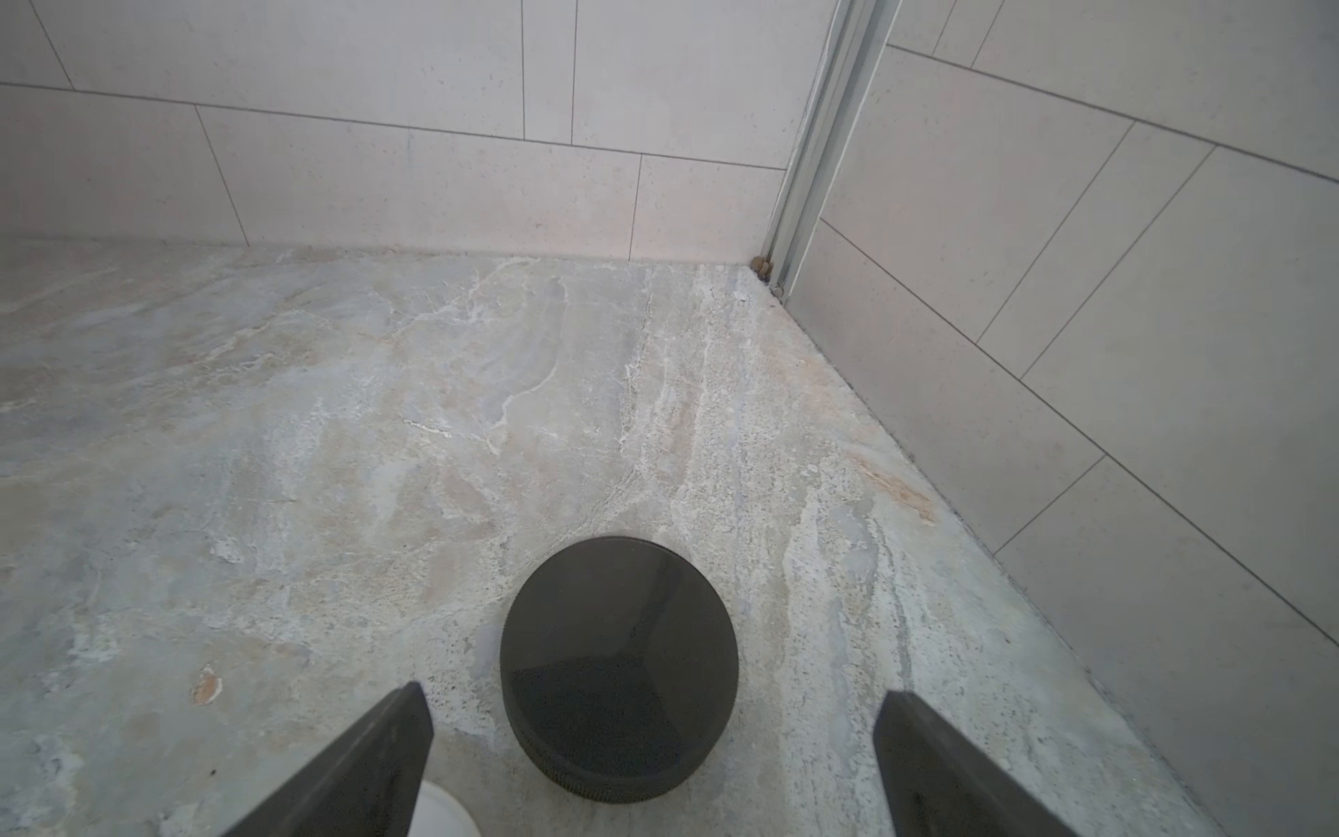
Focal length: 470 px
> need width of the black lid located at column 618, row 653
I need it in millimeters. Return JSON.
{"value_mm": 84}
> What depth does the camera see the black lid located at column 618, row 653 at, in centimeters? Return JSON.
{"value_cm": 16.8}
